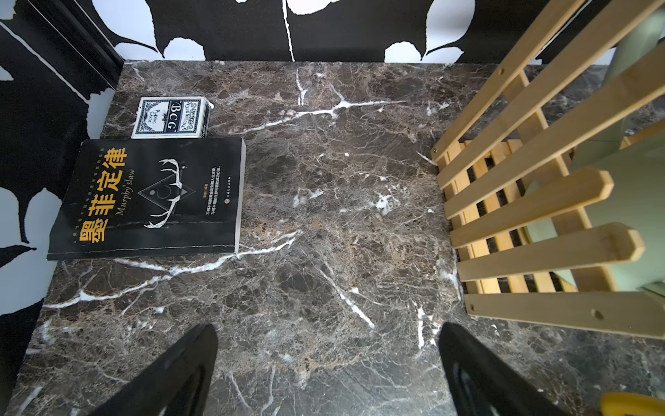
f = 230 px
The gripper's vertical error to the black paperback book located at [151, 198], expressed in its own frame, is 39 mm down.
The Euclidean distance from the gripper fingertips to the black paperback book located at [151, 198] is 293 mm.
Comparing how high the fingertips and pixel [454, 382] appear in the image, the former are higher.
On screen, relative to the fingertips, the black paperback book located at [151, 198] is higher.
